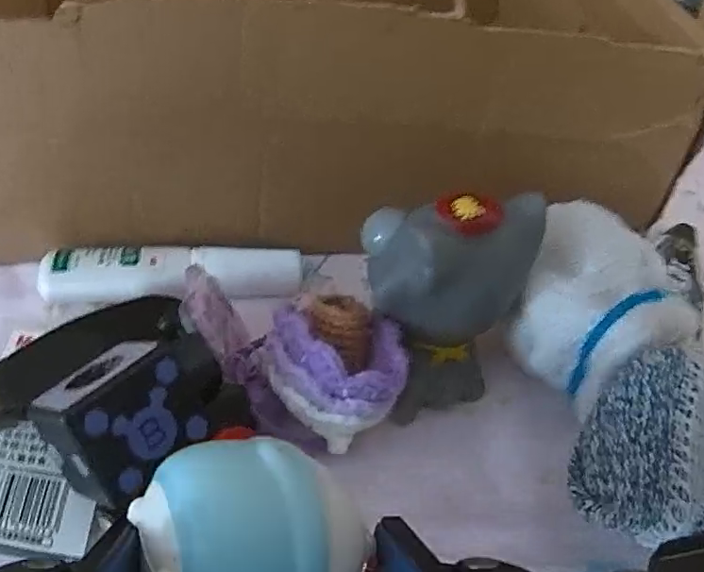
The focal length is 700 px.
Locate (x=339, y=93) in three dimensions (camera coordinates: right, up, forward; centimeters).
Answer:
(-0.3, 6.1, 21.7)

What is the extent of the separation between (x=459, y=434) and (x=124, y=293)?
122 mm

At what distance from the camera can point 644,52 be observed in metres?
0.217

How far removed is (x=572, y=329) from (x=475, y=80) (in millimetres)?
84

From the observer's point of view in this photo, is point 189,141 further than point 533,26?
No

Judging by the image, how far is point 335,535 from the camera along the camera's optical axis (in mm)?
125

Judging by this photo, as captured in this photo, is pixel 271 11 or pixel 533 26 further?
pixel 533 26

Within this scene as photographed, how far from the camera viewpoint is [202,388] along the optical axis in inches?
6.99

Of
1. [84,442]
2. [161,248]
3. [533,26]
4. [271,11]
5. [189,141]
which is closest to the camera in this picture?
[84,442]

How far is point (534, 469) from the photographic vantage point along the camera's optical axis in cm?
22.2

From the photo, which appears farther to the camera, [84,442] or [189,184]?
[189,184]

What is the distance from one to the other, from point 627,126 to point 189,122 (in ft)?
0.508

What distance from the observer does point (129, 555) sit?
114 mm

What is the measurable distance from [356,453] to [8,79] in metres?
0.161

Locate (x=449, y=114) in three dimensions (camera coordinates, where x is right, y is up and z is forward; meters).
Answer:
(0.033, 0.057, 0.228)

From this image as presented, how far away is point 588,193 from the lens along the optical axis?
0.264 meters

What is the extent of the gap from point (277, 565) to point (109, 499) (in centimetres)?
6.0

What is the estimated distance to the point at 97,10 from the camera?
18.2cm

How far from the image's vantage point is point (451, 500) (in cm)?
21.0

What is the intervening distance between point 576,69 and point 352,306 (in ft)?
0.362

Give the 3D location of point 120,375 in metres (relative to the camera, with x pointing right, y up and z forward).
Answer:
(-0.056, -0.021, 0.163)

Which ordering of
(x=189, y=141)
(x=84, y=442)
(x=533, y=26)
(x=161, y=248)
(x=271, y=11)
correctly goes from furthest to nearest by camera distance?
(x=533, y=26) → (x=161, y=248) → (x=189, y=141) → (x=271, y=11) → (x=84, y=442)

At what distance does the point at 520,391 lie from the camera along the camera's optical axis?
0.797 feet
